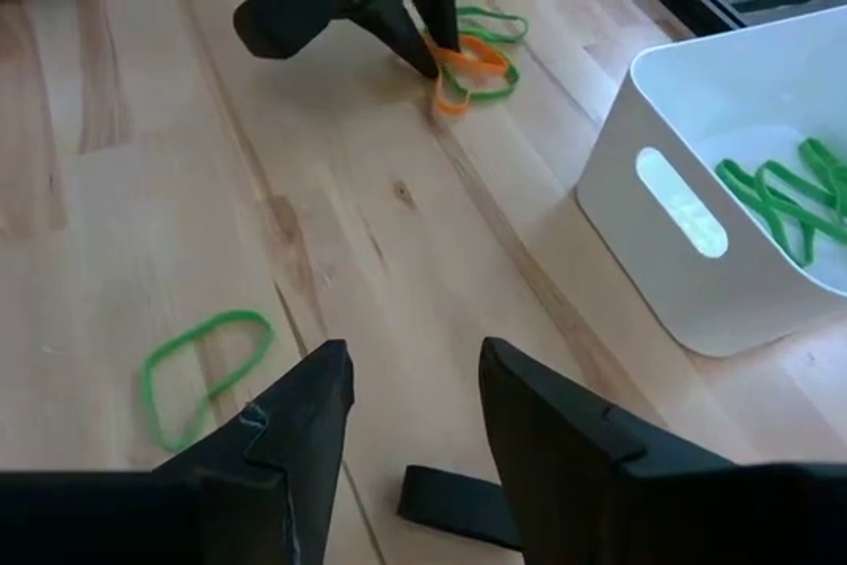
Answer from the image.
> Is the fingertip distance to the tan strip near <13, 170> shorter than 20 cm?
No.
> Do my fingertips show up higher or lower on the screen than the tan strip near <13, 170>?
In the picture, the fingertips appear lower than the tan strip near <13, 170>.
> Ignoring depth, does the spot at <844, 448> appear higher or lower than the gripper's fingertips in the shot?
In the shot, the spot at <844, 448> appears lower than the gripper's fingertips.
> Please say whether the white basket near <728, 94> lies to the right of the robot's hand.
Yes.
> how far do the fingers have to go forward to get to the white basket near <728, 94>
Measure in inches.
Estimated 8.6 in.
